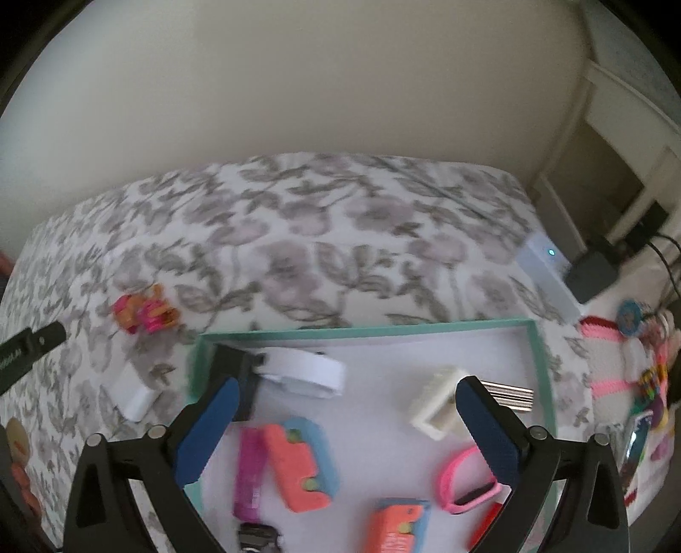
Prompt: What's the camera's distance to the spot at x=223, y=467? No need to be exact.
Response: 16 centimeters.

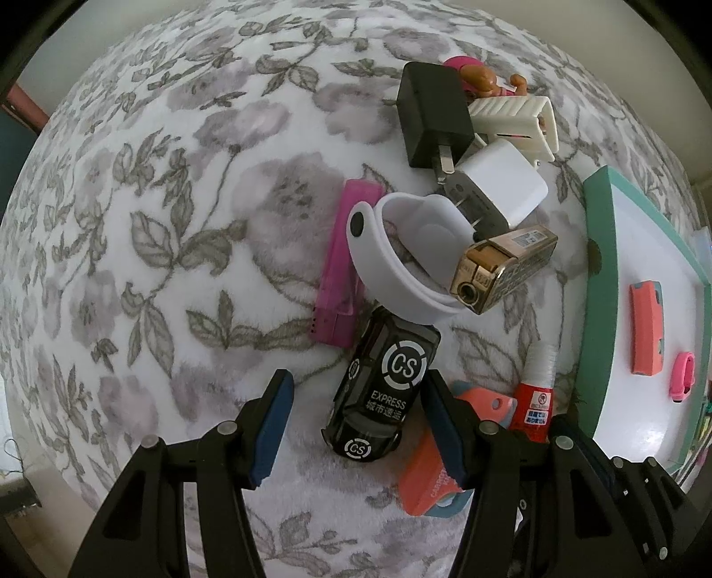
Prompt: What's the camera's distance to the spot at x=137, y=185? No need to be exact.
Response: 13 centimeters.

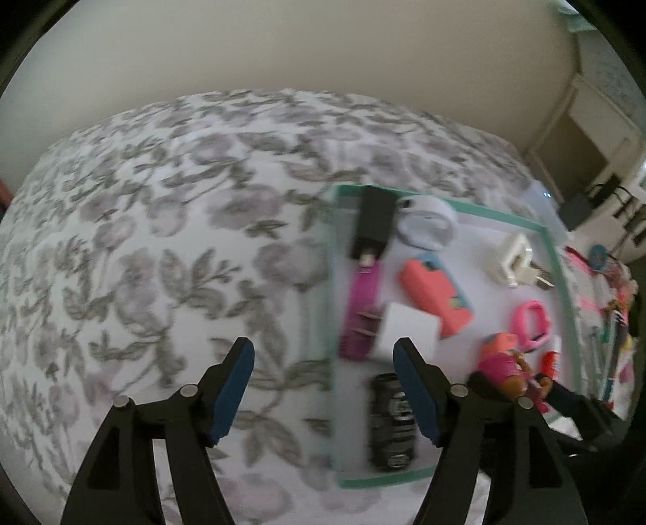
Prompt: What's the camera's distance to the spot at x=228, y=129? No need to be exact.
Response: 27 centimeters.

